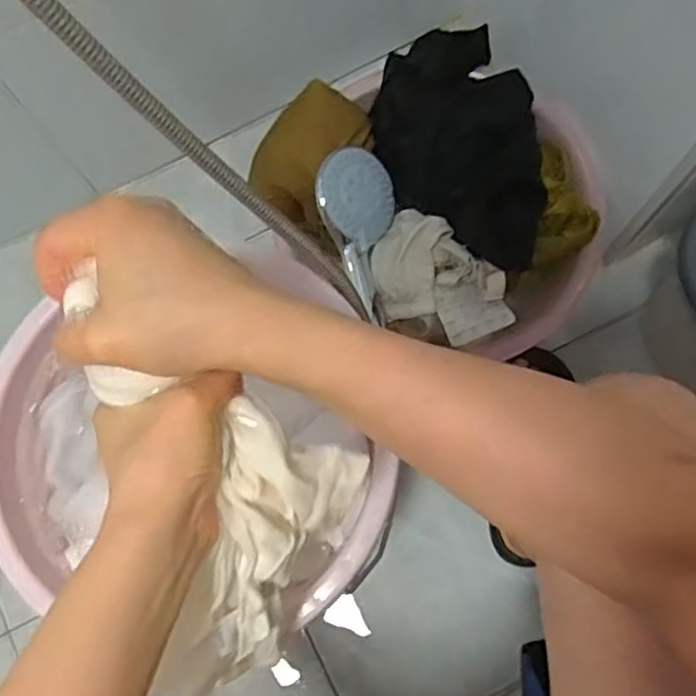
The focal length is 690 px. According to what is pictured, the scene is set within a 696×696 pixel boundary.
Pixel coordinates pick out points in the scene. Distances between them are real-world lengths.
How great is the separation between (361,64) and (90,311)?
629 millimetres

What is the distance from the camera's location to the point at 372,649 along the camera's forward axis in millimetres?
748

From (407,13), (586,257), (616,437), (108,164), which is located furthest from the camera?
(108,164)

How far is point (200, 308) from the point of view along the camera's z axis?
0.283 meters

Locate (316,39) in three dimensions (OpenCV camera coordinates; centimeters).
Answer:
(-3.6, -35.1, 80.1)

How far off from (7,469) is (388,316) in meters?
0.379

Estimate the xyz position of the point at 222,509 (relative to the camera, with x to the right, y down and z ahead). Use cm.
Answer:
(-6.1, 7.9, 33.4)

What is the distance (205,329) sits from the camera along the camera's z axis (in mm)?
283

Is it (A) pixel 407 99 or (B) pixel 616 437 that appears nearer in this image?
(B) pixel 616 437

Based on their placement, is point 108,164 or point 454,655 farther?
point 108,164

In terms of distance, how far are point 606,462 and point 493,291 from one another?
0.462m

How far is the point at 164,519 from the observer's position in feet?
0.959

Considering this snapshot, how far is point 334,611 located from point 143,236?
23.04 inches

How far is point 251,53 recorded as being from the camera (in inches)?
31.66

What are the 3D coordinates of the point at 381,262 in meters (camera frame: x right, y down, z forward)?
(0.035, -0.089, 0.717)

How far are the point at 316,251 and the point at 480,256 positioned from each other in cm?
24.0

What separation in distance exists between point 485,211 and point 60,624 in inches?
23.01

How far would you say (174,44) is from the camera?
2.568 feet

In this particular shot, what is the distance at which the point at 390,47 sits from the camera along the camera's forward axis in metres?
0.808

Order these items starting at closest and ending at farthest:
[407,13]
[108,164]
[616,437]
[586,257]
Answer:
[616,437] → [586,257] → [407,13] → [108,164]

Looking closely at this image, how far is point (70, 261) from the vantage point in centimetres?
30.5

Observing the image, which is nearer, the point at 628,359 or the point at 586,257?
the point at 586,257

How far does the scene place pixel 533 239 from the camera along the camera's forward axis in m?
0.708
